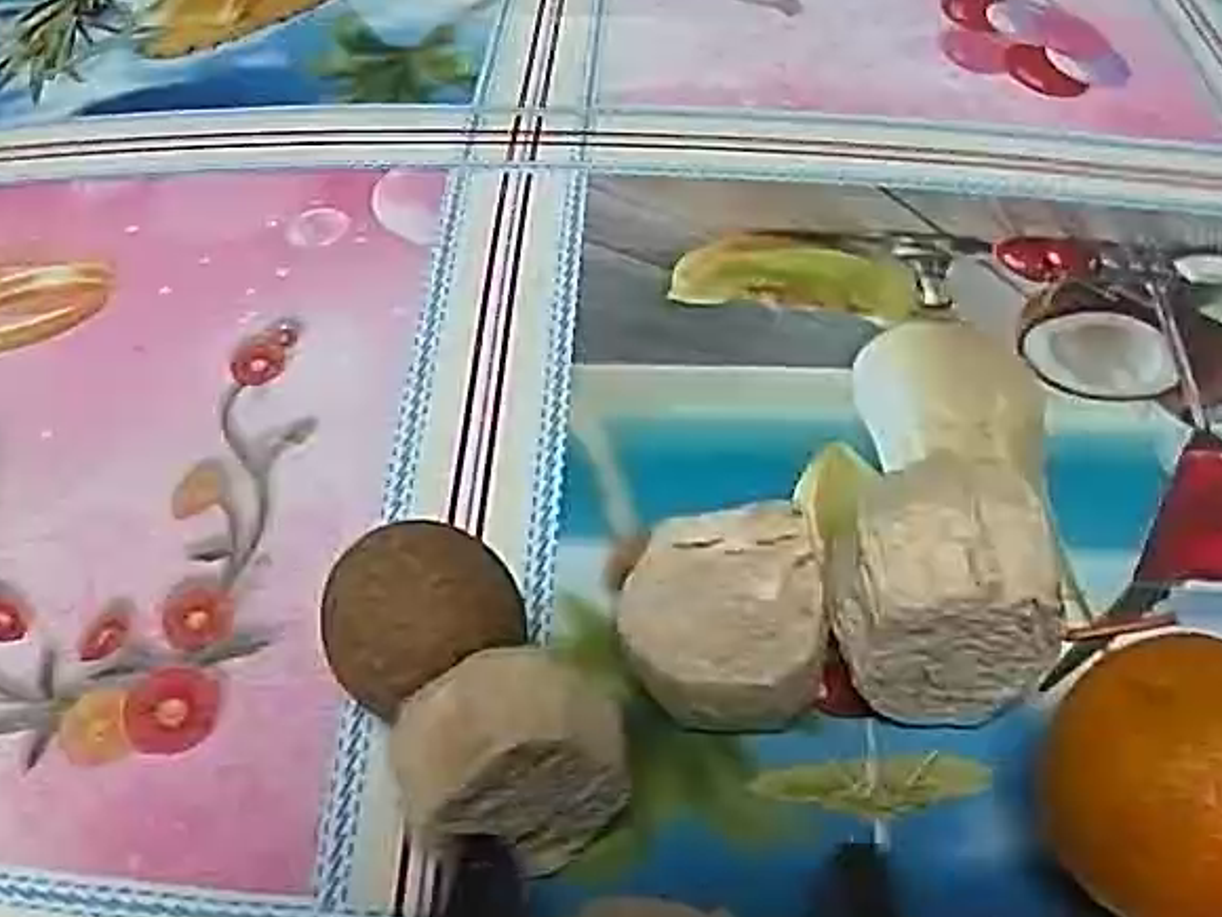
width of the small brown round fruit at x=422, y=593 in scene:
0.020 m.
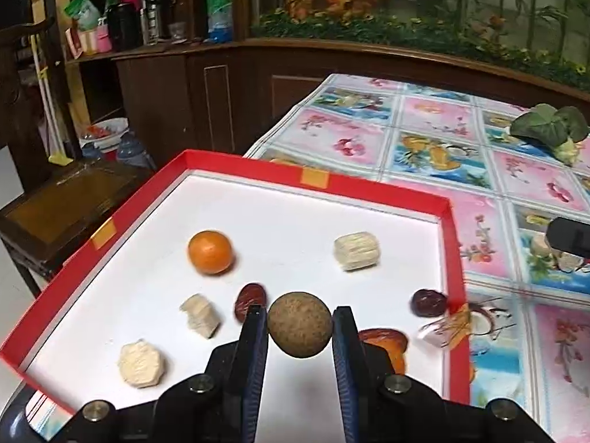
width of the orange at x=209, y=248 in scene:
0.030 m.
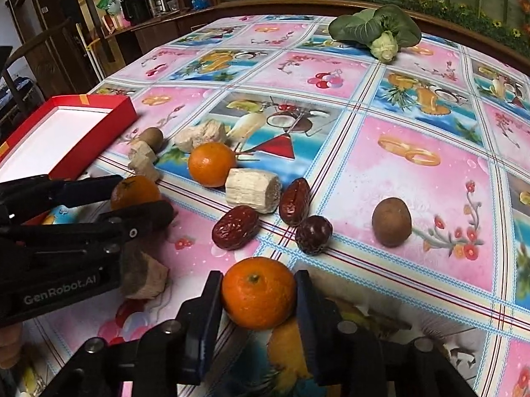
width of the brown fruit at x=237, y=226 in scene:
0.019 m.
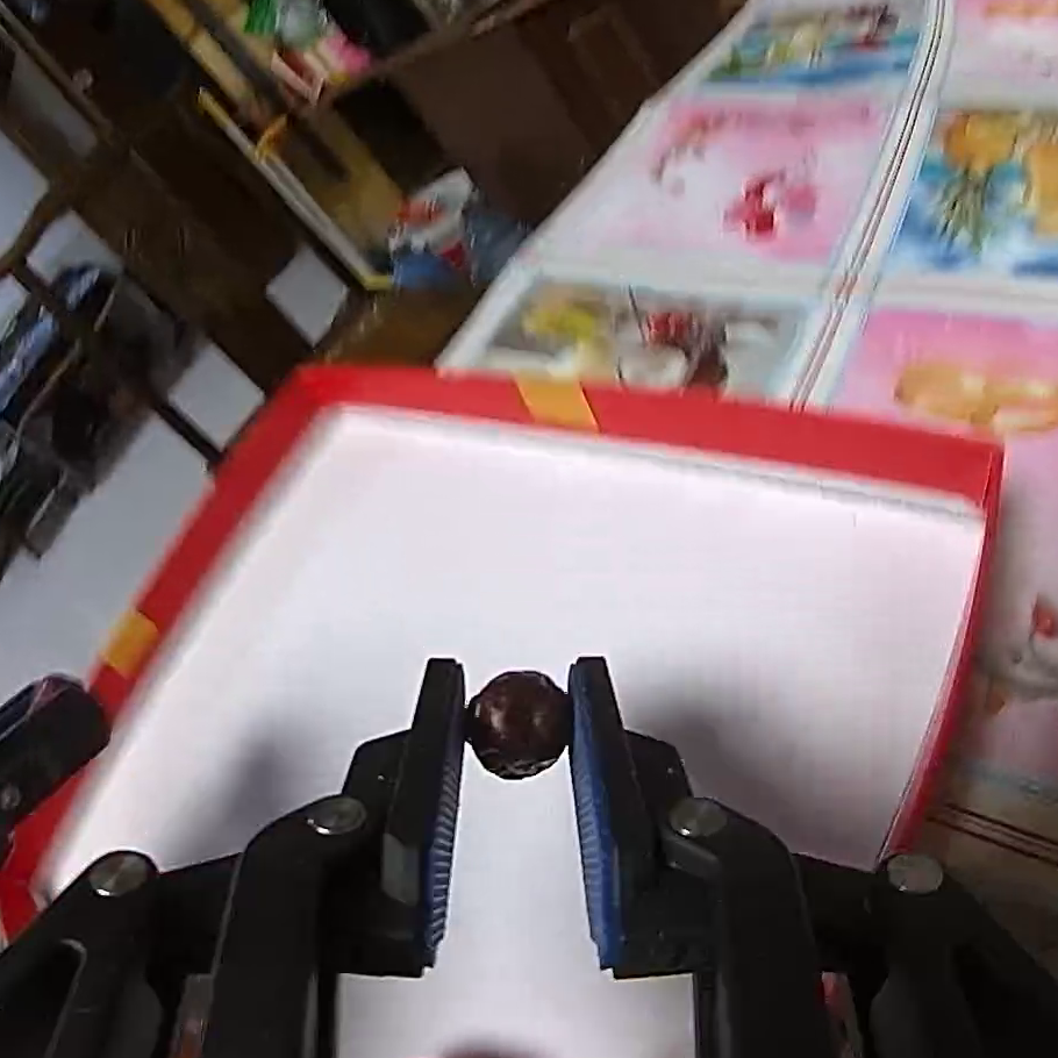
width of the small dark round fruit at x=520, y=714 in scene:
0.018 m.
